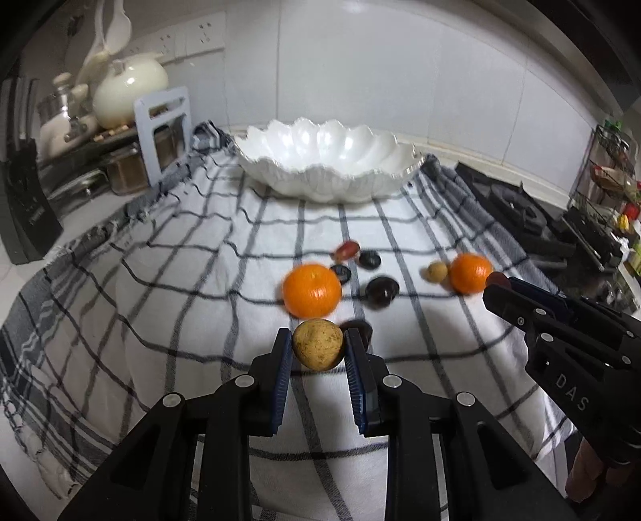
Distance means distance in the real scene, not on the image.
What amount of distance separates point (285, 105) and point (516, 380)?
56.7 cm

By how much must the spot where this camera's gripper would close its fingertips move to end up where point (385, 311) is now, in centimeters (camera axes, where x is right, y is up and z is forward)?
(5.8, 0.1, 7.1)

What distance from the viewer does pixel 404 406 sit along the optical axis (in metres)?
0.06

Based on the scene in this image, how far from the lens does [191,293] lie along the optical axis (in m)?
0.20

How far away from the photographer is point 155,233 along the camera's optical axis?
260 mm

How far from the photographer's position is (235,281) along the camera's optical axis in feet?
0.68

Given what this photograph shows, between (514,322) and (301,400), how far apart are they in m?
0.14

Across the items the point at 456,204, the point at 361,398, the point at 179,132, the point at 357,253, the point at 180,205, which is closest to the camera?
the point at 361,398

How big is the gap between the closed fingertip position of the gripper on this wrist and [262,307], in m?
0.08

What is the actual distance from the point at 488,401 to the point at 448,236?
0.21 meters

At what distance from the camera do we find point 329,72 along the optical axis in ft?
1.21

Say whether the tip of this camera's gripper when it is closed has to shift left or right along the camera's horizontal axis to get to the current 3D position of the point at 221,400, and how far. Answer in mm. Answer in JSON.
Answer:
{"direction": "left", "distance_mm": 29}

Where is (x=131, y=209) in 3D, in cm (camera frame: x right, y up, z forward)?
(-27.3, 9.2, 27.7)

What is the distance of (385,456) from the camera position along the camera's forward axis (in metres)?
0.12

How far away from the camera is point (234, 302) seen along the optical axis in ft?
0.63

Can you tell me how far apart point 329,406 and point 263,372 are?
0.283 ft

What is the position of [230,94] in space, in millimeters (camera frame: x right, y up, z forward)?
(-179, 365, 386)

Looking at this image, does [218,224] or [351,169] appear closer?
[218,224]

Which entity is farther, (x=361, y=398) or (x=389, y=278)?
(x=389, y=278)

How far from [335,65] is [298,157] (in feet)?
0.71

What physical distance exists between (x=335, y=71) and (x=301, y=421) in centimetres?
54.2

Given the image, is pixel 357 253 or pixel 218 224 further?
pixel 218 224

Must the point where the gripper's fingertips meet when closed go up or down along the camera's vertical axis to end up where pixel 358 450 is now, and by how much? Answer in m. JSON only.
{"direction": "down", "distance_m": 0.077}

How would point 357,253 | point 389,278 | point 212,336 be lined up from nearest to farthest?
point 212,336
point 389,278
point 357,253

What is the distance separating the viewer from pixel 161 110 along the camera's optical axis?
29.6 centimetres

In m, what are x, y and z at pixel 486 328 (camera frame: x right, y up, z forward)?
(0.161, -0.053, 0.190)

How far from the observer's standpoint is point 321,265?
19.0 centimetres
